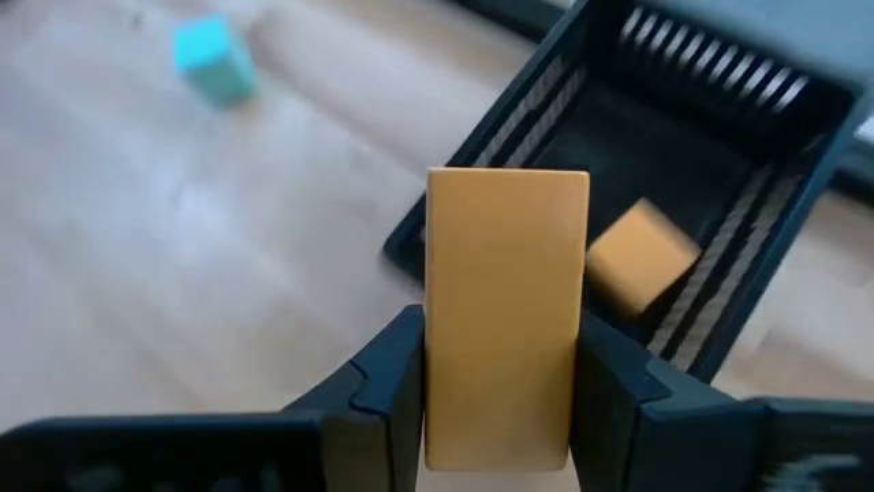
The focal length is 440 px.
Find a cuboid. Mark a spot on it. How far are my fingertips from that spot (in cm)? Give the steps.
Where the fingertips would meet: at (489, 323), depth ≈ 10.9 cm
Cuboid: at (210, 53), depth ≈ 24.0 cm
Ahead = object depth - fingertip depth = 24.0 - 10.9 = 13.1 cm
Right of the fingertips ≈ -14.0 cm
Down from the fingertips ≈ -12.5 cm
Total distance = sqrt(ahead^2 + right^2 + down^2) = sqrt(13.1^2 + (-14.0)^2 + (-12.5)^2) = 22.9 cm
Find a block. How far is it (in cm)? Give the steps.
Position in the image: (508, 213)
Edge pixels: (426, 319), (578, 321)
Size in pixels = sqrt((578 - 426)^2 + (321 - 319)^2) = 152 px
Physical size ≈ 2.8 cm
Depth = focal length * physical size / size in pixels = 440 * 2.8 / 152 = 8.1 cm
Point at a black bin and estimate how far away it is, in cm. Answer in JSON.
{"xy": [657, 101], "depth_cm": 21.6}
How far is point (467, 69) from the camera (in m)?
0.249
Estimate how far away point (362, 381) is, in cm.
6.7
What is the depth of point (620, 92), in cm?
22.4
